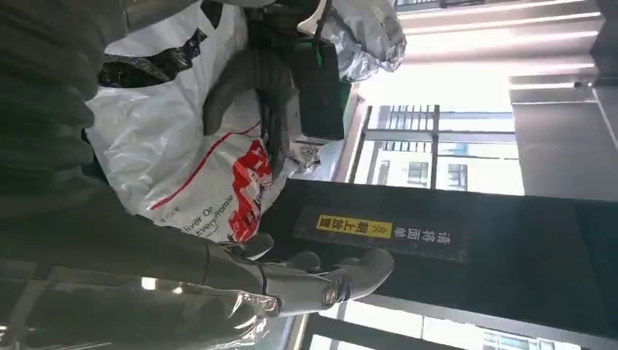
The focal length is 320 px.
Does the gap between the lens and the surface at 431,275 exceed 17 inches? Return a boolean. False
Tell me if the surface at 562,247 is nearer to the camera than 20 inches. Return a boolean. True
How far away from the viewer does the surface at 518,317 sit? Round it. 10 inches.
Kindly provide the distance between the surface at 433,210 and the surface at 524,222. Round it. 3 inches.
